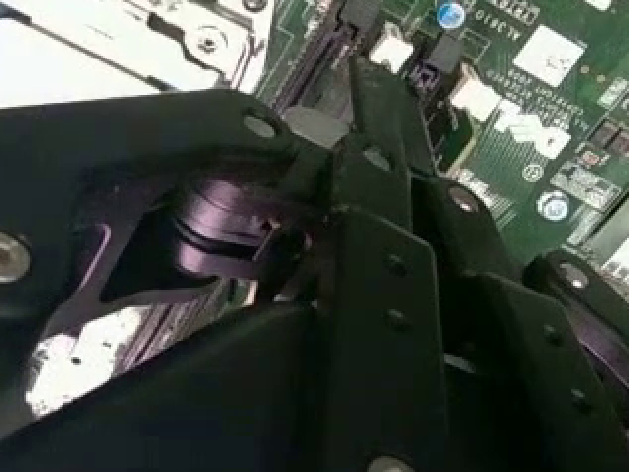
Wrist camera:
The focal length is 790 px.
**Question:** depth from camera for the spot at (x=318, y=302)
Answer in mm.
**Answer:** about 94 mm

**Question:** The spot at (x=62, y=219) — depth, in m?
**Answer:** about 0.082 m

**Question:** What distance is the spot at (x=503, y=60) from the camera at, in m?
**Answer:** about 0.182 m

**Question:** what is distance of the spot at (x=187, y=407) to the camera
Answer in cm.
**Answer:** about 7.4 cm

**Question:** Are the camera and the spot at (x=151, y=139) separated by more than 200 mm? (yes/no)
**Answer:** no

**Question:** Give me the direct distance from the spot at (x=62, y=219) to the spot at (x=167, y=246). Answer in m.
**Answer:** about 0.032 m

